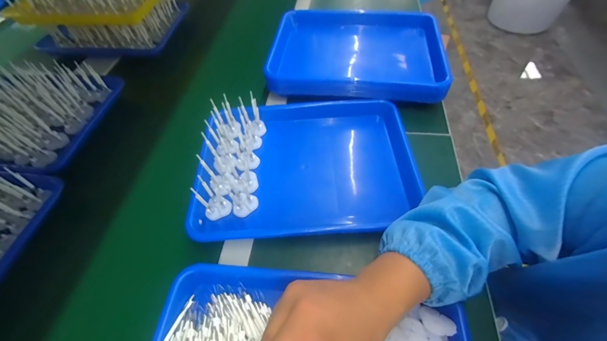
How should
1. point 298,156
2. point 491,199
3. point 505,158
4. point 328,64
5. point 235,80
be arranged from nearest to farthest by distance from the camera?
point 491,199 < point 298,156 < point 328,64 < point 235,80 < point 505,158

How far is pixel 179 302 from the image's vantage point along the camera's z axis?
0.322 metres

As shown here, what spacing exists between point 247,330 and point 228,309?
3.4 centimetres

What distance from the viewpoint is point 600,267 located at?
0.222 metres

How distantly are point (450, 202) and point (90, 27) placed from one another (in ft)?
2.688

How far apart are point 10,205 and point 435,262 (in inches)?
23.46

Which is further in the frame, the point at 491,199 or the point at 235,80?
the point at 235,80

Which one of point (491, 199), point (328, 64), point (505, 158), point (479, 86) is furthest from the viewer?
point (479, 86)

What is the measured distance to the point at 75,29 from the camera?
63.7cm

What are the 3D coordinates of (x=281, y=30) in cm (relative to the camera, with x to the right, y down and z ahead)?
(-4.6, -29.7, 58.6)

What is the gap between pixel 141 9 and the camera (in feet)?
2.027

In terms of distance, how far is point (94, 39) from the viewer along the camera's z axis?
65.8 cm

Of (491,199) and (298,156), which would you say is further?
(298,156)

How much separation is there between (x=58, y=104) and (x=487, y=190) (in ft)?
2.357

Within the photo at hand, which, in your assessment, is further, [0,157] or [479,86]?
[479,86]

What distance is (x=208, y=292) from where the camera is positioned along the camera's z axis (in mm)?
339

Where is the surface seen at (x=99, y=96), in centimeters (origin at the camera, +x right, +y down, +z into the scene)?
(-41.3, -15.1, 55.9)

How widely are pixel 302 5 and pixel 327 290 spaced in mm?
810

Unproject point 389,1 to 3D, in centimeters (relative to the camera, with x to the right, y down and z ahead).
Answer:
(35.8, -70.2, 114.3)

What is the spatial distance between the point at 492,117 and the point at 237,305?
1.590m

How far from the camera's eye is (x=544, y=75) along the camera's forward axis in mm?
1578

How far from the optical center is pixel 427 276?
265 millimetres

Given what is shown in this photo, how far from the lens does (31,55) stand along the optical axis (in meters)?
0.657
